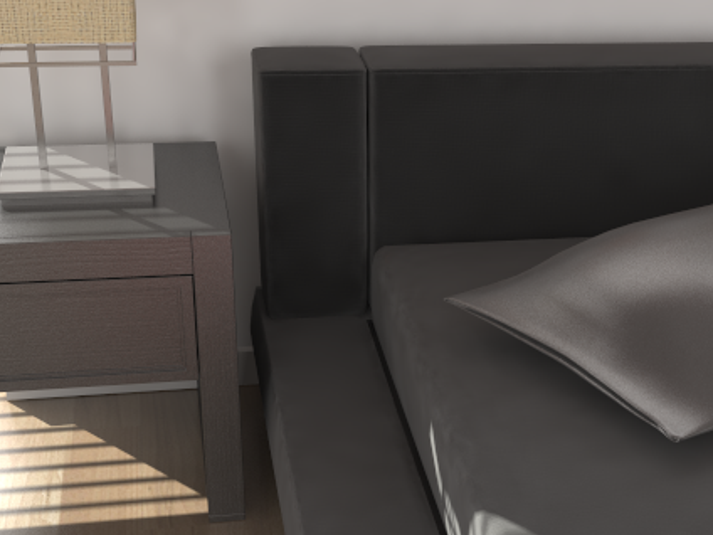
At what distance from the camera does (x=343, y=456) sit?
188 cm

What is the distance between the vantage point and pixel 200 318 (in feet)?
6.49

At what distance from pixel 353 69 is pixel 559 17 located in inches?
15.4

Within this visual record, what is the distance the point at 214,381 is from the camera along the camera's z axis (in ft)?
6.60

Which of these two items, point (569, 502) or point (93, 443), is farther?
point (93, 443)

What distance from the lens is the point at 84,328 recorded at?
6.47 ft

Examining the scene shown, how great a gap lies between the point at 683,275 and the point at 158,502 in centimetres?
84

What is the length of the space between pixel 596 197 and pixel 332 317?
1.44 ft

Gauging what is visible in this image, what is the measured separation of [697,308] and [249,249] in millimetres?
912

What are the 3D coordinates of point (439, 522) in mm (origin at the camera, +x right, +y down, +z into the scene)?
(99, 306, 1778)

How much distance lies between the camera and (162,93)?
2.32 m

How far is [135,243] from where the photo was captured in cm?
193

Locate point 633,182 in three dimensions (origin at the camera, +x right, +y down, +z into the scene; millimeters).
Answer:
(421, -131, 2262)

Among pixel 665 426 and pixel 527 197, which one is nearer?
pixel 665 426

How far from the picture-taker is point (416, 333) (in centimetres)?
193

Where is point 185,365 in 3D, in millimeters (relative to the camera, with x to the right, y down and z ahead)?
(-222, 131, 2004)

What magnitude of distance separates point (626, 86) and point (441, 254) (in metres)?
0.37

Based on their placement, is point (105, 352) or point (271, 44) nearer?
point (105, 352)

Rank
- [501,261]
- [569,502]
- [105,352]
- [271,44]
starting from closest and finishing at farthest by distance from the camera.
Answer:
[569,502] < [105,352] < [501,261] < [271,44]

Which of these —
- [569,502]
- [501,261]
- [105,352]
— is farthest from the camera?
[501,261]

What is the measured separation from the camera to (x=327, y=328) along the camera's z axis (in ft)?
7.36

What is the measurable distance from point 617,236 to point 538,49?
0.47 m

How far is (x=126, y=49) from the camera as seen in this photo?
229cm
